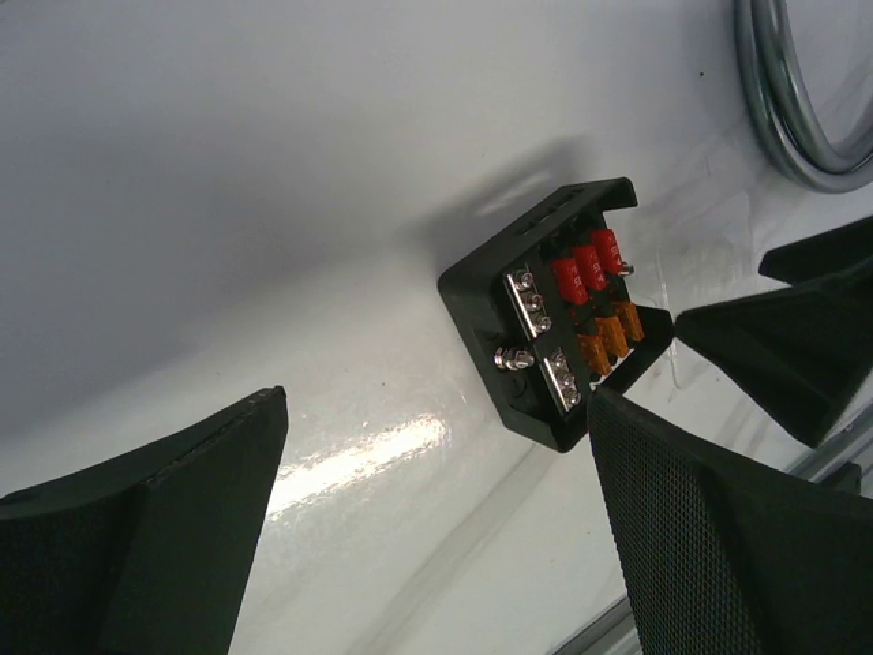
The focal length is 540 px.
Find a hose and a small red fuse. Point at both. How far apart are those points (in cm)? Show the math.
Hose: at (825, 167), depth ≈ 34.6 cm
Small red fuse: at (565, 269), depth ≈ 20.9 cm
Difference across the image ≈ 22.1 cm
Depth difference = 34.6 - 20.9 = 13.7 cm
Distance = √(difference across the image² + depth difference²) = √(22.1² + 13.7²) = 26.0 cm
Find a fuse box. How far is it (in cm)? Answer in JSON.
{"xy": [553, 328], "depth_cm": 21.5}
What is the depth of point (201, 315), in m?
0.169
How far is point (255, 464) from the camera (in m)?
0.131
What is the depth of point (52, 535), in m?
0.067
